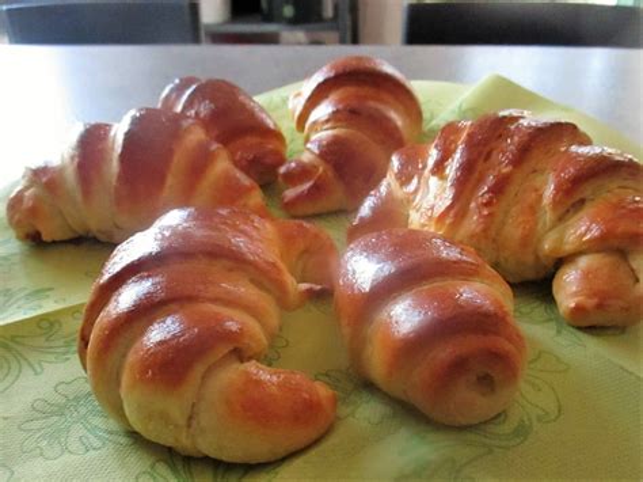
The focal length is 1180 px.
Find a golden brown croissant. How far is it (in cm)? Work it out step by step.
Position in the image: (209, 333)
Endpoints: (206, 211), (209, 455)
Span in pixels = sqrt((209 - 206)^2 + (455 - 211)^2) = 244 px
True span ≈ 8.0 cm
Depth = focal length * true span / span in pixels = 1180 * 8.0 / 244 = 38.7 cm
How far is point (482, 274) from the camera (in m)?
0.404
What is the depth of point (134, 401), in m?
0.377
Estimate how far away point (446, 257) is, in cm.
40.3
